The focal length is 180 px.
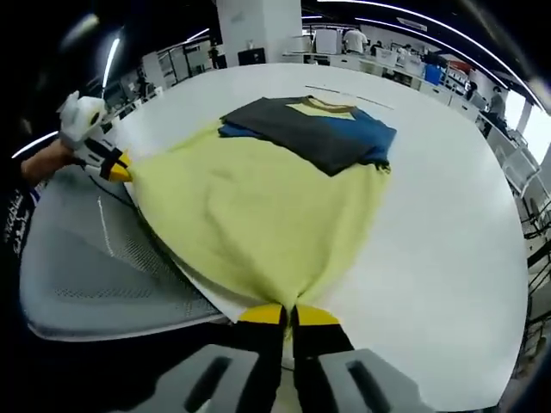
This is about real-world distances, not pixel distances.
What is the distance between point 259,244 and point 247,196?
0.196ft

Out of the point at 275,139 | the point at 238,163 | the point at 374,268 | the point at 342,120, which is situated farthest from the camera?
the point at 342,120

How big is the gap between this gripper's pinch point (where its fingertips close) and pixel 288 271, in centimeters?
2.0

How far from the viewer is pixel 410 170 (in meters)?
0.213

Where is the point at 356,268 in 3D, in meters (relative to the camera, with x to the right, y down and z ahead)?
(0.061, 0.041, 0.145)

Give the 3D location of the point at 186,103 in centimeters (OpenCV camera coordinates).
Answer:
(-37.7, -44.5, 50.9)

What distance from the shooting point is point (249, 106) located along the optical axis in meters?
0.346

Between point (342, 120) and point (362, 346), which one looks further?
point (342, 120)

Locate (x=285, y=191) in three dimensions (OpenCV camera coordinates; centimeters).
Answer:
(0.0, -3.0, 18.5)

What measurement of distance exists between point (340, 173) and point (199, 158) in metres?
0.194

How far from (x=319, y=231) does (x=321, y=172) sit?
8.2cm

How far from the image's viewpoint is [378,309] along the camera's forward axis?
12.3cm

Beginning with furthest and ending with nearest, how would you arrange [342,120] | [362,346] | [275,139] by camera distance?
[342,120]
[275,139]
[362,346]

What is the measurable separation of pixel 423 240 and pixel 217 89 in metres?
0.825

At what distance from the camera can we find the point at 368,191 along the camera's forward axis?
18.7 centimetres

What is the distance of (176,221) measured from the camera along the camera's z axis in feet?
0.539

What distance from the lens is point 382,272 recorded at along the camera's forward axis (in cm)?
14.1

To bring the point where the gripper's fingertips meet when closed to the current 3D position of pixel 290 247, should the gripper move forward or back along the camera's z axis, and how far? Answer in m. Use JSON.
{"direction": "forward", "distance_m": 0.020}

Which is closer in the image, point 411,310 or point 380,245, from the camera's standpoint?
point 411,310

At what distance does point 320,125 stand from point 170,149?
0.281 m

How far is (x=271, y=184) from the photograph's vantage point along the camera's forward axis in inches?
7.56

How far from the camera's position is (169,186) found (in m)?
0.191

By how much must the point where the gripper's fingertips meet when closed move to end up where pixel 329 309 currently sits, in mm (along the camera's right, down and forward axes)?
(23, 14, 0)

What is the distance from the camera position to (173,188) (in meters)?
0.189

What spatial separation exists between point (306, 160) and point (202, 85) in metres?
0.950

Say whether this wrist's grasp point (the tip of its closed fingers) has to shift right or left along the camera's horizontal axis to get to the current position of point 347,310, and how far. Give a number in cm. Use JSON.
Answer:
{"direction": "right", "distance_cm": 3.8}

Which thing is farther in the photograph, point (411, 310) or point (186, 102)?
point (186, 102)
